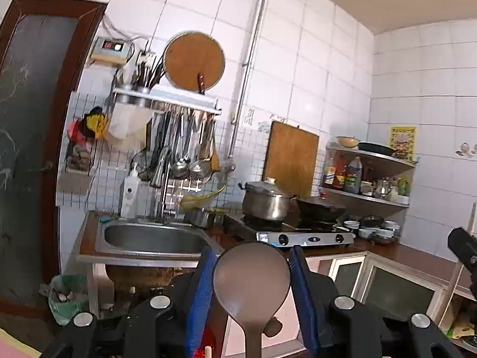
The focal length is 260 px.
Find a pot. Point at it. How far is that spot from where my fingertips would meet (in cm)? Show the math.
Where the fingertips would meet: pixel (250, 258), depth: about 13.1 cm
Pot: pixel (266, 202), depth: about 126.9 cm
Ahead = object depth - fingertip depth = 126.9 - 13.1 = 113.8 cm
Right of the fingertips: about 7.4 cm
Down from the fingertips: about 2.4 cm
Distance = sqrt(ahead^2 + right^2 + down^2) = sqrt(113.8^2 + 7.4^2 + 2.4^2) = 114.1 cm
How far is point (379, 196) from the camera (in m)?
1.76
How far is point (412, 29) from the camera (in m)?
1.75
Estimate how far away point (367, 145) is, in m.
1.84
